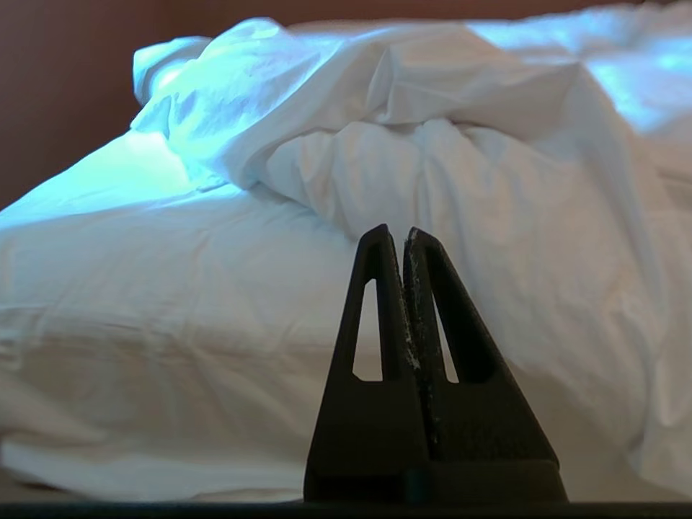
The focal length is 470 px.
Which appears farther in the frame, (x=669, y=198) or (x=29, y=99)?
(x=29, y=99)

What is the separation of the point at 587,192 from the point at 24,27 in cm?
180.3

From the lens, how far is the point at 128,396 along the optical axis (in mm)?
544

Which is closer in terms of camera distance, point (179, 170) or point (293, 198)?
point (293, 198)

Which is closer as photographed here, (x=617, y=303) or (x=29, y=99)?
(x=617, y=303)

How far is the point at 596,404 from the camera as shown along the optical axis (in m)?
0.347

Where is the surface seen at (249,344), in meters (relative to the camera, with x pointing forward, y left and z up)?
(0.471, 0.096, -0.085)

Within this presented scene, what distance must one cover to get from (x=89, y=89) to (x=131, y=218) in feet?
4.944

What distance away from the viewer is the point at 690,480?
1.104ft

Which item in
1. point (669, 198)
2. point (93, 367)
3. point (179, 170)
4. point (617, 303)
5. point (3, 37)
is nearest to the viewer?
point (617, 303)

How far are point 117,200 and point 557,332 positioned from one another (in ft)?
1.921

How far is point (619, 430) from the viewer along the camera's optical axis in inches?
13.80

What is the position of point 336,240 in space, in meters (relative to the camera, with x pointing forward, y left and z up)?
(0.529, 0.010, 0.022)

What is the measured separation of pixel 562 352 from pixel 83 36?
2.027 metres

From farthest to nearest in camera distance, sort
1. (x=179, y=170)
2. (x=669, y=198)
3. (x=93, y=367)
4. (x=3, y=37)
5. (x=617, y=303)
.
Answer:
(x=3, y=37), (x=179, y=170), (x=93, y=367), (x=669, y=198), (x=617, y=303)

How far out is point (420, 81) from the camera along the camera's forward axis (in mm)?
514

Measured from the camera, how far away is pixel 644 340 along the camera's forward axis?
32.7cm

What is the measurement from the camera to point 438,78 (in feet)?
1.652

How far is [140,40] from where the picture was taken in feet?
6.789

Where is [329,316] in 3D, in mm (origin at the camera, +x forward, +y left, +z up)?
(460, 16, -56)

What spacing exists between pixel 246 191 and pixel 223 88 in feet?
0.459

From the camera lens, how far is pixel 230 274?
0.511 metres

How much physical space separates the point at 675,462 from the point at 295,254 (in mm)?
391
